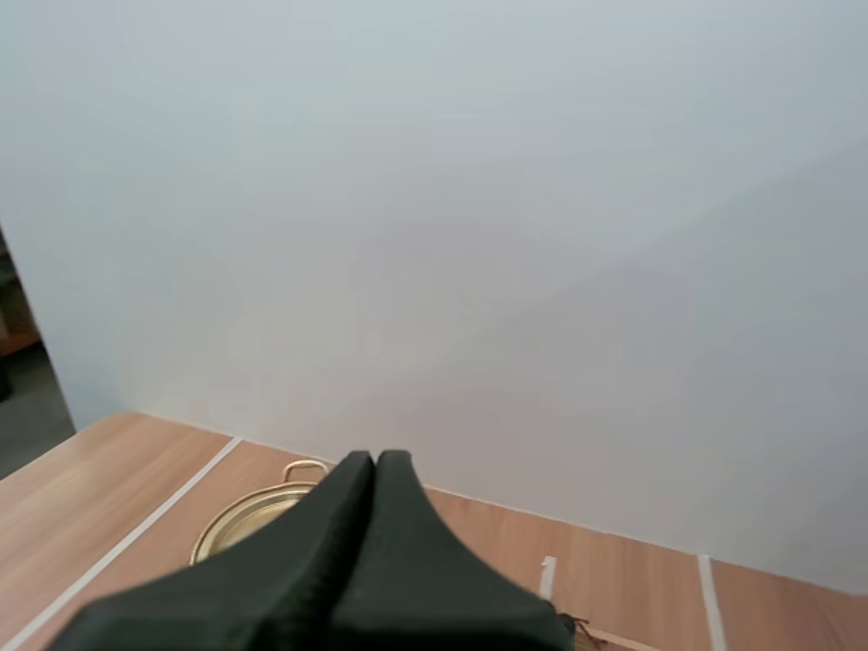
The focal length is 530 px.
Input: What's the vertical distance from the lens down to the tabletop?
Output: 462 millimeters
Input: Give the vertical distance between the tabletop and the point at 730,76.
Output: 462 millimeters
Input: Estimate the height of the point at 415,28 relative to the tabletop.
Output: 488 millimeters
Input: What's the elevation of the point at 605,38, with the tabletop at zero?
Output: 484 millimeters
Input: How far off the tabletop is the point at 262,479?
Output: 0 millimeters
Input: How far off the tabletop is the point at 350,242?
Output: 283 millimeters
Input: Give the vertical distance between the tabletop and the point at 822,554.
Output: 30 millimeters
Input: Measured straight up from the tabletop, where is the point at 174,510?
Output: 0 millimeters
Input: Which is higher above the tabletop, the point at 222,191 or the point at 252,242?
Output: the point at 222,191
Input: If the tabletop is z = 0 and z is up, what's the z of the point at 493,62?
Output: 464 millimeters
